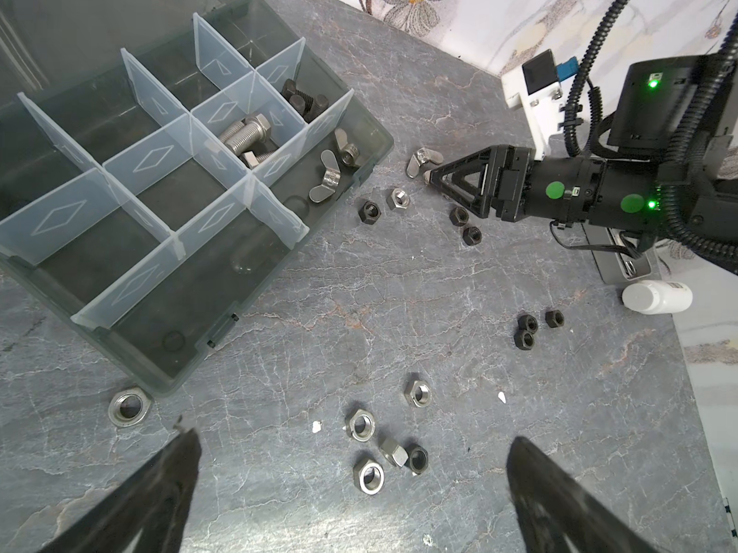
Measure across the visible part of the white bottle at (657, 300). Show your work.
Physical span: about 4.8 cm
Edges: (657, 280), (657, 314)
Apparent span = 314 - 280 = 34 px
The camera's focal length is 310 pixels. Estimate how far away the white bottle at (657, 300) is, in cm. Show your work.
Depth = focal length * physical span / apparent span = 310 * 4.8 / 34 = 43.8 cm
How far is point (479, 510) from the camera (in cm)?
30.8
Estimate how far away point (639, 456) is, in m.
0.417
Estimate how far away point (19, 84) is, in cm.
24.8
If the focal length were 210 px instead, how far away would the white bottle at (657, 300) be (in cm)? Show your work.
Depth = focal length * physical span / apparent span = 210 * 4.8 / 34 = 29.6 cm
